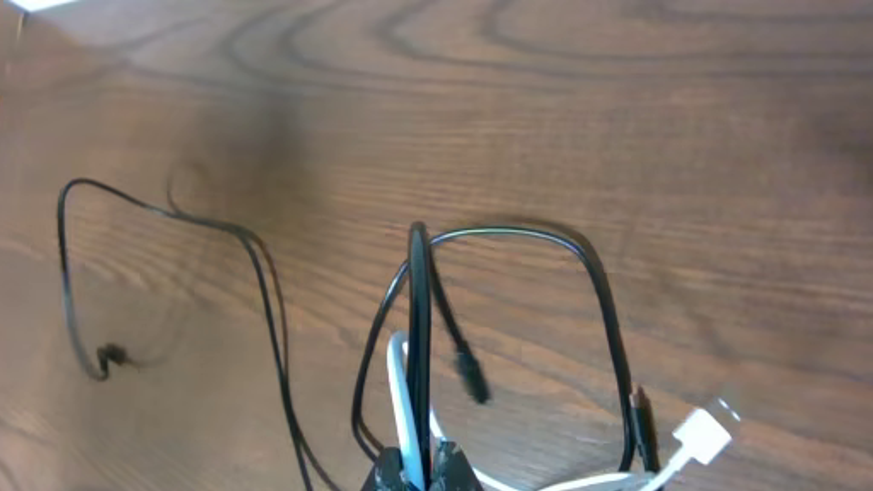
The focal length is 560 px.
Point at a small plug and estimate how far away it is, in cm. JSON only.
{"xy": [468, 365], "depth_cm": 34.4}
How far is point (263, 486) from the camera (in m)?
0.41
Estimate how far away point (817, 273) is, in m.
0.26
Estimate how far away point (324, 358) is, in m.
0.40
